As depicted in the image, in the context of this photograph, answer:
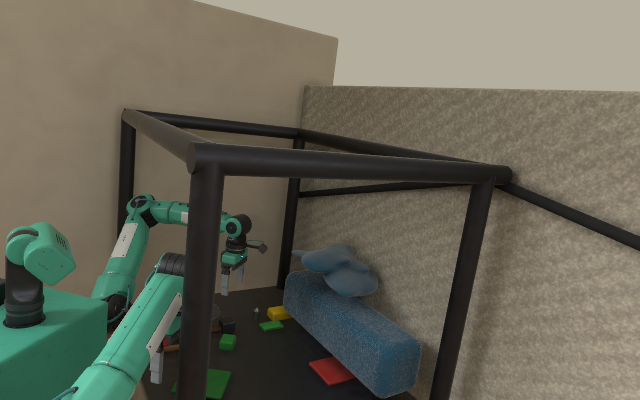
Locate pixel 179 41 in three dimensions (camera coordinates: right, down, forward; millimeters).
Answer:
(-563, -636, 1696)

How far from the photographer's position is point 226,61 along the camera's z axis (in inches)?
71.42

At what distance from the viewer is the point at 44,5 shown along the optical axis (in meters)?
1.441

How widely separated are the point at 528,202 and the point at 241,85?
1.286 meters

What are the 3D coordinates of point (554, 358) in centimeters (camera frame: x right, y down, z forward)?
(58.0, 39.2, 104.6)

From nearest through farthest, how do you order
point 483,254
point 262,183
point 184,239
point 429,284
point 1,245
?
1. point 483,254
2. point 429,284
3. point 1,245
4. point 184,239
5. point 262,183

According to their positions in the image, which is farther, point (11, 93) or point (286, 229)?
point (286, 229)

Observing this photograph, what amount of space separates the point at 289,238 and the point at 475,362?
1.004 meters

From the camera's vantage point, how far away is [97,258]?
171.9 cm

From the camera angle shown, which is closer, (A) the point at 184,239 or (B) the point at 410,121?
(B) the point at 410,121

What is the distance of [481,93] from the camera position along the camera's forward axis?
4.001ft

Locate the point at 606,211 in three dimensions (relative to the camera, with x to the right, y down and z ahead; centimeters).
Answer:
(64.3, 2.6, 95.0)

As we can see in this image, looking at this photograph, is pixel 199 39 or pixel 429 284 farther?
pixel 199 39

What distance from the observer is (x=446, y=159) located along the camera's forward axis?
1178 millimetres

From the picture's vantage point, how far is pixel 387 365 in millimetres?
1235

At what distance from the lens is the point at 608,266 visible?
3.104ft

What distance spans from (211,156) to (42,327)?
641mm

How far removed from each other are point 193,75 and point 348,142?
2.382 ft

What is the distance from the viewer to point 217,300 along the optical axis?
1.838 m

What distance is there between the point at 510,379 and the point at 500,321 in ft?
0.501

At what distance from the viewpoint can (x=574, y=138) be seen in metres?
1.007

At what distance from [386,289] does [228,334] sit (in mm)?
594

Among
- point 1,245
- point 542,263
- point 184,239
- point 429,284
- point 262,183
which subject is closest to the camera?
point 542,263
